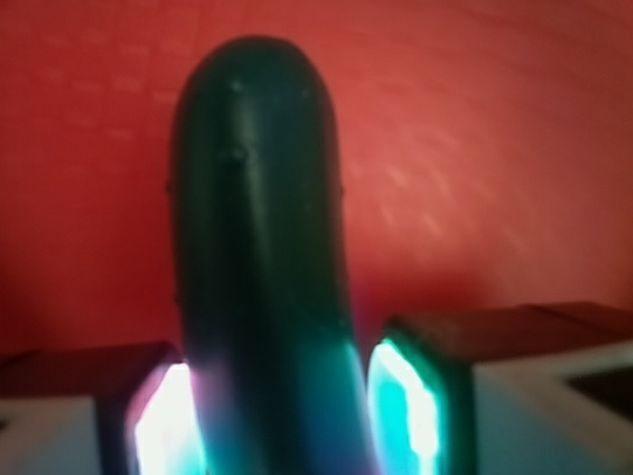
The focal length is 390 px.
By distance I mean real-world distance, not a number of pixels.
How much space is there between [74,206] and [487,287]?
9.4 centimetres

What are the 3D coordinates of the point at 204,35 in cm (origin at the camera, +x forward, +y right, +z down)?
(7.8, -2.4, -4.3)

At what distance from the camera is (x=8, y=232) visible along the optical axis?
0.253 ft

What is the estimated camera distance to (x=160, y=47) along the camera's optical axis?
0.255ft

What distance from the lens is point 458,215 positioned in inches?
3.50

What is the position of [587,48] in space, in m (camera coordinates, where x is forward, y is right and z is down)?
(0.087, 0.063, -0.043)

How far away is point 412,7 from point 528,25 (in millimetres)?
27

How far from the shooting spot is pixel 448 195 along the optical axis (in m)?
0.09

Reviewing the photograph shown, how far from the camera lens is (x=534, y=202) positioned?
90 mm

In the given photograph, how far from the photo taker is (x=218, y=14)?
78 millimetres

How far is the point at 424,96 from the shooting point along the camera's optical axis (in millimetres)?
86

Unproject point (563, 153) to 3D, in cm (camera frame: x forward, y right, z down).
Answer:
(8.9, 5.7, -1.9)

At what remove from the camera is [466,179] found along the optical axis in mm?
88

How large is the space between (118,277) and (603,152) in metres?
0.11

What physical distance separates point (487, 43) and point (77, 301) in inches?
4.22

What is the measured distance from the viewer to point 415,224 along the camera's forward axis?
0.289 ft

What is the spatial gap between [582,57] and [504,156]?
0.03m
